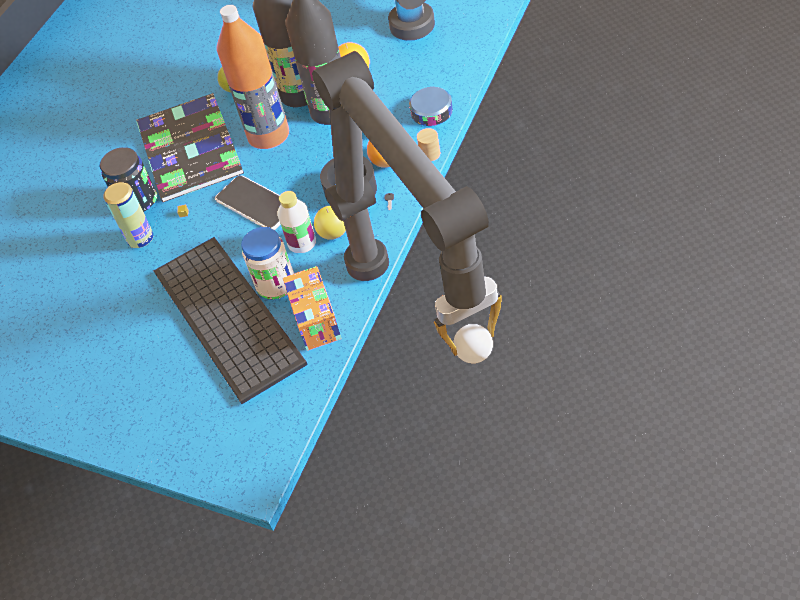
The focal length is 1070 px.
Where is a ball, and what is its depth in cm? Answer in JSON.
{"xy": [473, 343], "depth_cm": 152.6}
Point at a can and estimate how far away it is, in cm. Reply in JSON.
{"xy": [431, 106], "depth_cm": 212.3}
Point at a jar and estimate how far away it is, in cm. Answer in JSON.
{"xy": [266, 261], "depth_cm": 184.2}
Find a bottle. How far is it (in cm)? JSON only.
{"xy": [251, 81], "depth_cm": 202.5}
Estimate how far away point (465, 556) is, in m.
2.341
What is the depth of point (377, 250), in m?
1.918
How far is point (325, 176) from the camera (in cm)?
202.8
